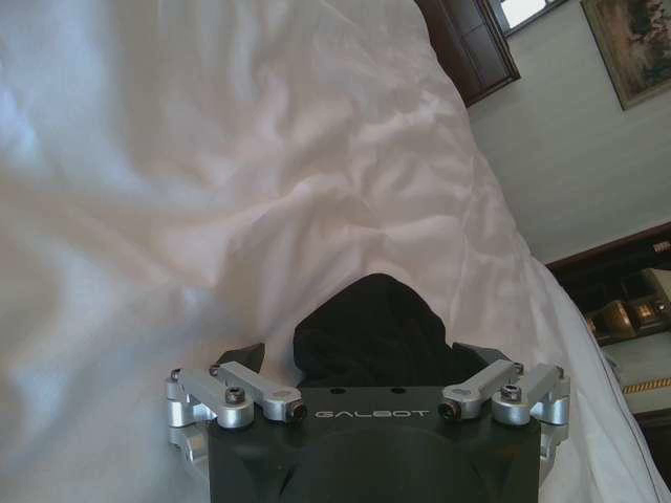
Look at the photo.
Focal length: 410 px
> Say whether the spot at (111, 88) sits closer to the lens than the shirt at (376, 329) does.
Yes
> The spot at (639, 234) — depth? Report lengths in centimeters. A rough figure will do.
315 centimeters
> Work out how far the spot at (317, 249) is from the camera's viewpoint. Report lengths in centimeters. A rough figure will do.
26 centimeters
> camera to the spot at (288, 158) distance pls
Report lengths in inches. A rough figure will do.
11 inches
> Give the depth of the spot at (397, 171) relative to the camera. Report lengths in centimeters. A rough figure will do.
48 centimeters
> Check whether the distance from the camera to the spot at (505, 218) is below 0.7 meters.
No
